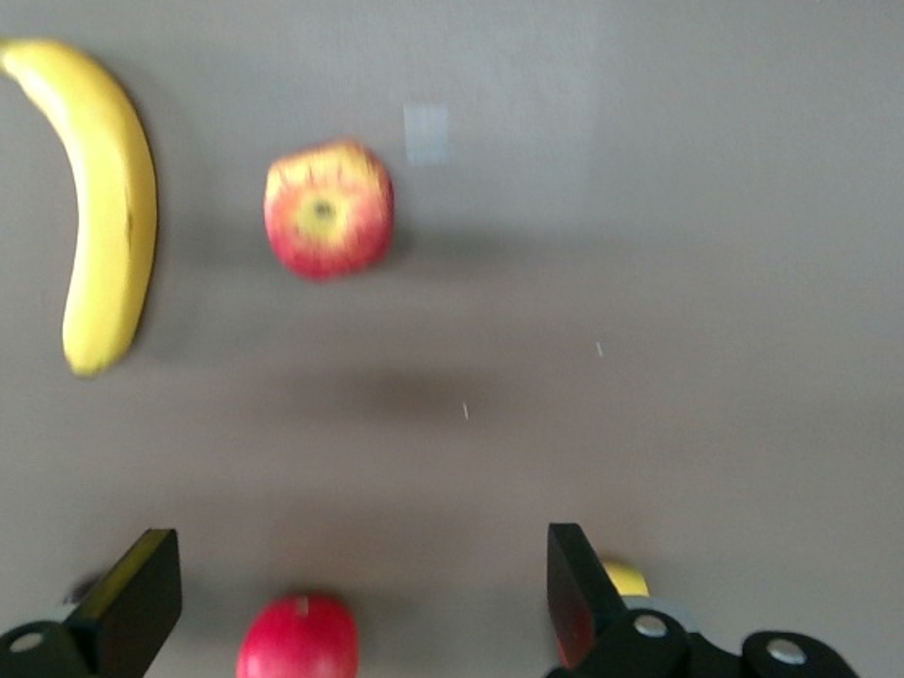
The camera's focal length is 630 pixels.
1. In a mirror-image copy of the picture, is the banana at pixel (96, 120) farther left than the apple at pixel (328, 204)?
No
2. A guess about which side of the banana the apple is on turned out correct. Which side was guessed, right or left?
Right
